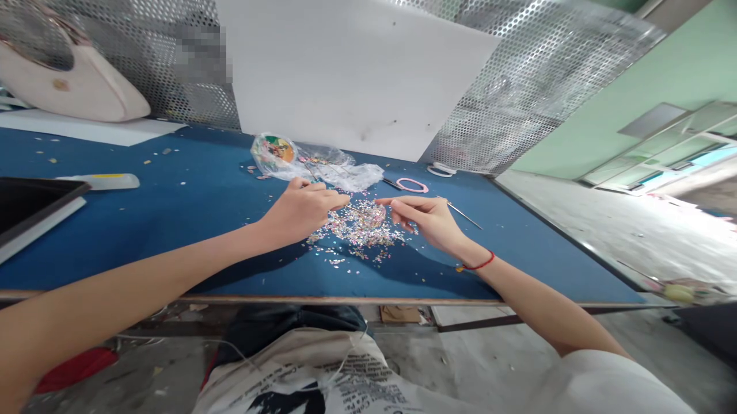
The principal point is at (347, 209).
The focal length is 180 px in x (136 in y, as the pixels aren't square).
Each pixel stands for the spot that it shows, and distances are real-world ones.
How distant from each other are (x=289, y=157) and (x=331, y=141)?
0.916 feet

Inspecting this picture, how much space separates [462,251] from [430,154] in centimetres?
58.4

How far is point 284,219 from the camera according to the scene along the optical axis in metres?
0.211

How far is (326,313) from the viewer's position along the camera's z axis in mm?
420

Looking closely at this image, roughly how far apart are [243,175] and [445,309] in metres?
1.319

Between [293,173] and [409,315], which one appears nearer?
[293,173]

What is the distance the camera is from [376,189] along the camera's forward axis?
45.6cm

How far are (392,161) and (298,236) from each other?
1.837ft

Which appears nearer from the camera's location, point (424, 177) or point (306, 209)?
point (306, 209)

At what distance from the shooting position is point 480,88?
0.509m

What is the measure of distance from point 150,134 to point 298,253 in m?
0.573

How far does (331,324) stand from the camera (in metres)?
0.403

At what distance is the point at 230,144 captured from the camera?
506 millimetres

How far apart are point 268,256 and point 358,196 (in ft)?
0.808

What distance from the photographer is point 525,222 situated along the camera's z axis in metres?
0.484

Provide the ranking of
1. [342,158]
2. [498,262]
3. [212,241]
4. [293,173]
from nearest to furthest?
[212,241] < [498,262] < [293,173] < [342,158]

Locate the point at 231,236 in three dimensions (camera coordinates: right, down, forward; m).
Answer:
(-0.129, 0.040, 0.204)

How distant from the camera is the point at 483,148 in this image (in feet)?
2.202

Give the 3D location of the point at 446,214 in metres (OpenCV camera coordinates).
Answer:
(0.135, 0.009, 0.250)

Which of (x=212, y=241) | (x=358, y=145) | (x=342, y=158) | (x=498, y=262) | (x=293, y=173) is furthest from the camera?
(x=358, y=145)

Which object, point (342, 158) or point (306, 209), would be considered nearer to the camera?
point (306, 209)

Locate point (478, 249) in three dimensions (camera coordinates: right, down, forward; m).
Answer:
(0.174, 0.071, 0.245)

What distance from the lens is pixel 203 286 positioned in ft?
0.665
